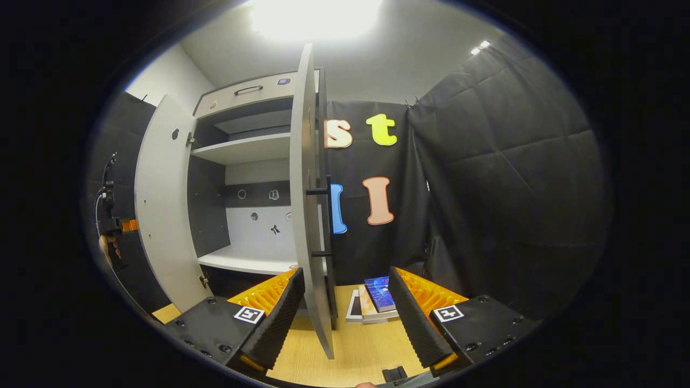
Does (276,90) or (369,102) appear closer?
(276,90)

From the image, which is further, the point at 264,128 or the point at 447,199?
the point at 447,199

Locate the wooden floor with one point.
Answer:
(350,344)

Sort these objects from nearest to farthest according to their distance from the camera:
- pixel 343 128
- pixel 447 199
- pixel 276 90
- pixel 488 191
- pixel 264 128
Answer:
1. pixel 276 90
2. pixel 488 191
3. pixel 264 128
4. pixel 447 199
5. pixel 343 128

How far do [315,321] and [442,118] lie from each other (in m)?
1.026

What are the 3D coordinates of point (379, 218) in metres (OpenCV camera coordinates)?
(0.191, 0.134, 0.982)

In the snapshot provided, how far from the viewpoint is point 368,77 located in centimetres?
103.8

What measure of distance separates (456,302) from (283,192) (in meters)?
0.682

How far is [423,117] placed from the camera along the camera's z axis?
0.897m

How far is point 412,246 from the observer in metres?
0.982

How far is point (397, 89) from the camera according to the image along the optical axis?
1061 mm

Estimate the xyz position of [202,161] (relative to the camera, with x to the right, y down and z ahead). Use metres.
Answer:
(-0.525, -0.152, 0.455)

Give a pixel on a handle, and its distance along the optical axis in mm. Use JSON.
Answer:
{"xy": [248, 90], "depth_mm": 385}

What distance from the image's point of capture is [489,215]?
1.706 feet

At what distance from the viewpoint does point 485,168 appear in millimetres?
506

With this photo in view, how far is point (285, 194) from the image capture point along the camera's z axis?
2.184 ft

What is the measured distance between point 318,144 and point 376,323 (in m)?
0.727

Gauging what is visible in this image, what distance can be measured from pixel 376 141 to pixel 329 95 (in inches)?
20.20

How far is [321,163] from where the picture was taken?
0.423 metres
